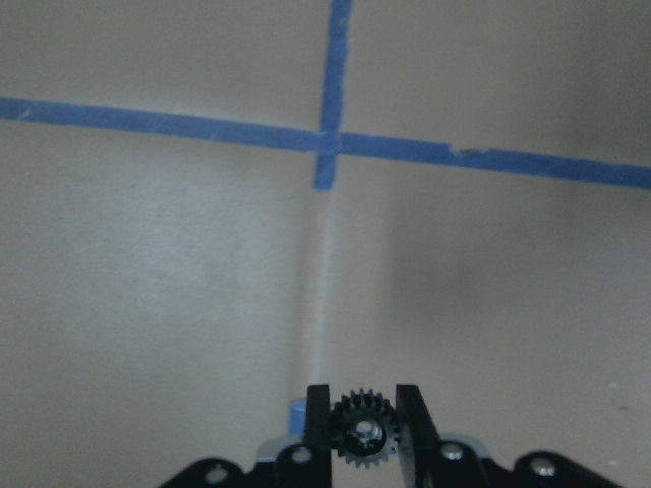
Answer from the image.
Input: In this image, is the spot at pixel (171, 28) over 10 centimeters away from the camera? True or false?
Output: true
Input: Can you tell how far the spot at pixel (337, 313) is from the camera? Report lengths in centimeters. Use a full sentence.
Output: The distance between the lens and the spot at pixel (337, 313) is 21.5 centimeters.
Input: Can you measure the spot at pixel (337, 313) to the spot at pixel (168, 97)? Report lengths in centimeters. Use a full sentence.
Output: The real-world distance between the spot at pixel (337, 313) and the spot at pixel (168, 97) is approximately 12.1 centimeters.
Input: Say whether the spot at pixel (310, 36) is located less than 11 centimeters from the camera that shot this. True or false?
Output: false
